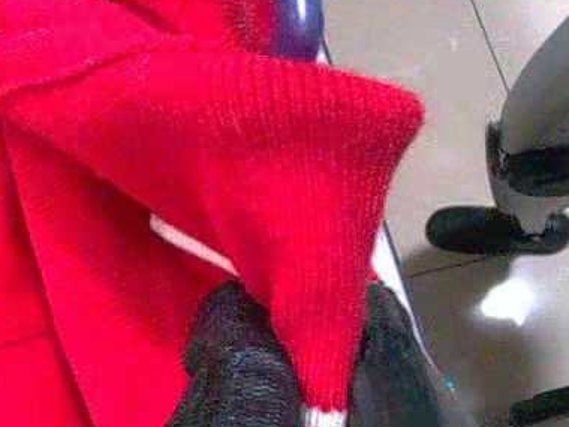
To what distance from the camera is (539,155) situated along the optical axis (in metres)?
0.545

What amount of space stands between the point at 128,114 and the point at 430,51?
0.910 meters

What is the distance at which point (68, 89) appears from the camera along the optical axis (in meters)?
0.081

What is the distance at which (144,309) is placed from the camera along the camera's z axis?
12.1cm

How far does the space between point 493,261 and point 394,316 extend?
812 millimetres

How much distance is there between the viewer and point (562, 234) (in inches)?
31.35

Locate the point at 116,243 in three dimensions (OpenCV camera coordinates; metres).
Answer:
(-0.035, 0.007, 0.123)

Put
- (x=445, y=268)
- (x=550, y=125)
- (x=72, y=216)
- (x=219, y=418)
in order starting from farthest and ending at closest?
(x=445, y=268), (x=550, y=125), (x=72, y=216), (x=219, y=418)

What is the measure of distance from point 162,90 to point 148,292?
0.208ft

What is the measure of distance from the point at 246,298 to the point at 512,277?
0.821 m

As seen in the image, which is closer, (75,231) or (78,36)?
(78,36)

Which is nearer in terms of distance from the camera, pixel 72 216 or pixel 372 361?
pixel 372 361

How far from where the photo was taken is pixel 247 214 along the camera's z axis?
2.70 inches

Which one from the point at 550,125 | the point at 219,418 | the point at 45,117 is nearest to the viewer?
the point at 219,418

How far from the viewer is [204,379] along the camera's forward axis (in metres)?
0.063

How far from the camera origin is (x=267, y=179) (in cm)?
6.5

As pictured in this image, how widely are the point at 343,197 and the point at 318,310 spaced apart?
0.012 metres

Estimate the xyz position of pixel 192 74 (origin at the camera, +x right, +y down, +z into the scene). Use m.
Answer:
(-0.010, -0.015, 0.065)

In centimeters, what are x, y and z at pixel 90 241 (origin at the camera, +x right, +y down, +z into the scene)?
(-4.1, 0.6, 12.4)

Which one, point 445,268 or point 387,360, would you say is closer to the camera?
point 387,360

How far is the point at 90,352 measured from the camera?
124 millimetres

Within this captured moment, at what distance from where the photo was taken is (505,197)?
629 mm

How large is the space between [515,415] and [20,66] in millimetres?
558
